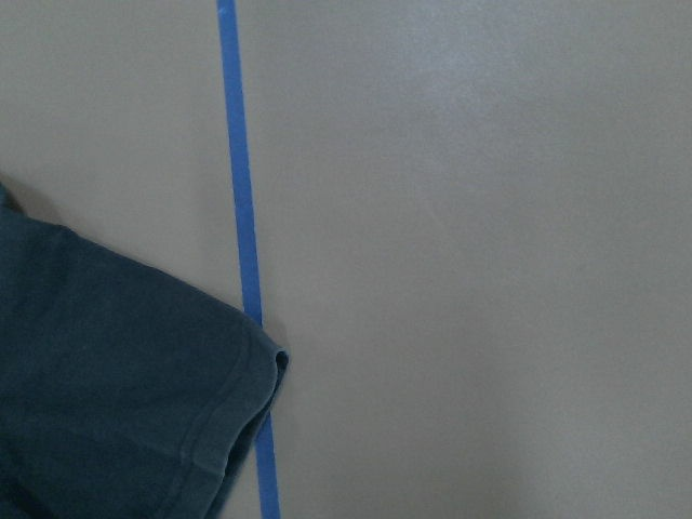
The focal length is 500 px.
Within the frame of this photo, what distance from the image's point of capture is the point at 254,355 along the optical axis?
247mm

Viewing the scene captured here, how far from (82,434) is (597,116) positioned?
0.296m

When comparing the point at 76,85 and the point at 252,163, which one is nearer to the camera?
the point at 252,163

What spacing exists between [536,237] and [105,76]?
0.241 meters

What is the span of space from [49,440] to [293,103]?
21.6cm

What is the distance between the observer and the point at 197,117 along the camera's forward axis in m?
0.262

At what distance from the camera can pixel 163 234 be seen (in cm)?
26.2

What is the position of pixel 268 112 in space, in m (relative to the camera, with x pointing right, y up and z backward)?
(-0.040, 0.074, -0.255)

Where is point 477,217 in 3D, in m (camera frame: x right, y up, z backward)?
(0.061, 0.019, -0.234)

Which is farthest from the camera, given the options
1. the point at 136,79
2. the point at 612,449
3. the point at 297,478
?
the point at 136,79

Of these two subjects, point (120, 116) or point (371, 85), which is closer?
point (371, 85)

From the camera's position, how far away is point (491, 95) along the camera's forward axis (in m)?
0.235

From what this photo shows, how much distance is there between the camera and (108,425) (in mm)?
257

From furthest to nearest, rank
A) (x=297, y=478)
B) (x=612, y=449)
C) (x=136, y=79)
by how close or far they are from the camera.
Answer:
1. (x=136, y=79)
2. (x=297, y=478)
3. (x=612, y=449)

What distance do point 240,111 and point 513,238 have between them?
0.150 metres

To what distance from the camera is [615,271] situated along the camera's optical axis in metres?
0.221

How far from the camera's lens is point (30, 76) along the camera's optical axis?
281 millimetres

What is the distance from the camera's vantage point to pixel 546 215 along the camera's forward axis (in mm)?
228

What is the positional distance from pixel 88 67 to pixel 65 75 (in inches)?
0.57

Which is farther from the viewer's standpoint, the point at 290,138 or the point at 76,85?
the point at 76,85

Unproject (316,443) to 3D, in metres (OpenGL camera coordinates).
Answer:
(-0.015, -0.090, -0.242)

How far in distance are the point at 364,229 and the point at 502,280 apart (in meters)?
0.068

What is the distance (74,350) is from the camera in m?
0.264
